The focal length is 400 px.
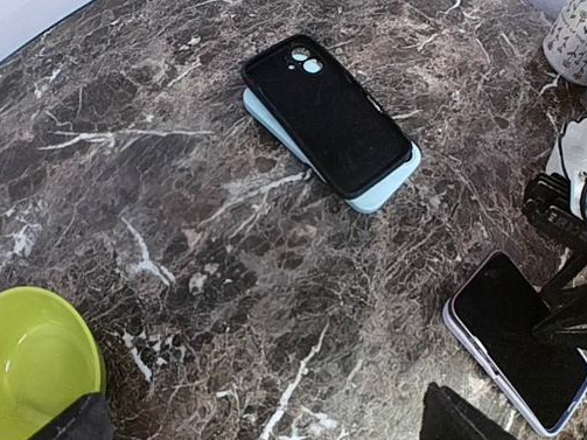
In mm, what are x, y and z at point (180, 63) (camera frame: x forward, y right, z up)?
(370, -112, 157)

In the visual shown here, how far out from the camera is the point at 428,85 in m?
0.378

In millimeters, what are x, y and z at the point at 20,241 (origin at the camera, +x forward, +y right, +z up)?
(284, -230, -20)

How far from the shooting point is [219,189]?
31.5cm

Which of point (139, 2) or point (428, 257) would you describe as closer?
point (428, 257)

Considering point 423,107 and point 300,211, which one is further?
point 423,107

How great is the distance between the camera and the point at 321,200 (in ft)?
1.043

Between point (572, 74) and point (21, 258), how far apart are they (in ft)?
2.047

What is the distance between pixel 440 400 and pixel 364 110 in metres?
0.268

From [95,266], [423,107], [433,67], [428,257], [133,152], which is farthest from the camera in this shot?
[433,67]

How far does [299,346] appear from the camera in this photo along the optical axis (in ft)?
0.891

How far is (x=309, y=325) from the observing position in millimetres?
278

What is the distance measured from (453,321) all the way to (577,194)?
4.97 inches

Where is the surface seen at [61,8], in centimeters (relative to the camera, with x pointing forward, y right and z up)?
(40.7, -29.7, 27.4)

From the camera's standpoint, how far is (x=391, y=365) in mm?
270

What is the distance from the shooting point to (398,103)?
365mm

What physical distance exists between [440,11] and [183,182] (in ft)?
1.250

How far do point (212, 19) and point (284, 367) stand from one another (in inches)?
14.19

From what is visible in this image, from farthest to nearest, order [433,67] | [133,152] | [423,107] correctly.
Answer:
1. [433,67]
2. [423,107]
3. [133,152]

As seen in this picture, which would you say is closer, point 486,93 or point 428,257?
point 428,257

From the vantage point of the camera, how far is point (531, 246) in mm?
314

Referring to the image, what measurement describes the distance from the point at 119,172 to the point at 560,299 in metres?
0.379

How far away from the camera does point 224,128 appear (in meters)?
0.339
